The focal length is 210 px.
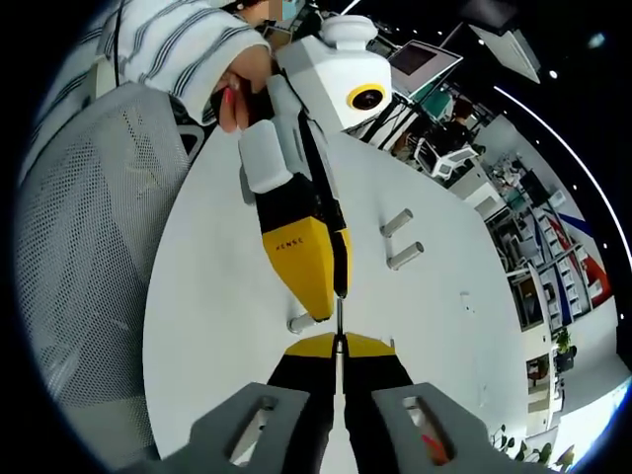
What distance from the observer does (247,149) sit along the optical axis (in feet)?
0.270

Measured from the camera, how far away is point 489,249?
0.720 metres

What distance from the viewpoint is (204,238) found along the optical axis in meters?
0.214

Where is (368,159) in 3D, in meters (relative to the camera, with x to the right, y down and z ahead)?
(0.103, -0.212, 0.504)

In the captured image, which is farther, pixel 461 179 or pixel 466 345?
pixel 461 179

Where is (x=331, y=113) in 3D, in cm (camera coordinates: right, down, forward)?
(0.2, -8.7, 12.3)

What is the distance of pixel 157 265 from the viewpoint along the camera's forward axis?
16.9cm

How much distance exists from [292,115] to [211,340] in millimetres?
202

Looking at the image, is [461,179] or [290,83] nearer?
[290,83]

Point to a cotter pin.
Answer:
(338, 320)

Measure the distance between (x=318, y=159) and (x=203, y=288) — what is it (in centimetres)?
17.1

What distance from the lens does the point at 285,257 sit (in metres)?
0.093

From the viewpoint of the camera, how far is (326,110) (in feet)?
0.390

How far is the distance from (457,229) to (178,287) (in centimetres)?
71.5

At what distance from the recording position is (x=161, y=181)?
0.669ft

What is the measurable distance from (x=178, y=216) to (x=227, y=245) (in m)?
0.077

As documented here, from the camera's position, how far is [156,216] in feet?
0.662

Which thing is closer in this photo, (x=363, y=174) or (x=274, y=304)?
(x=274, y=304)
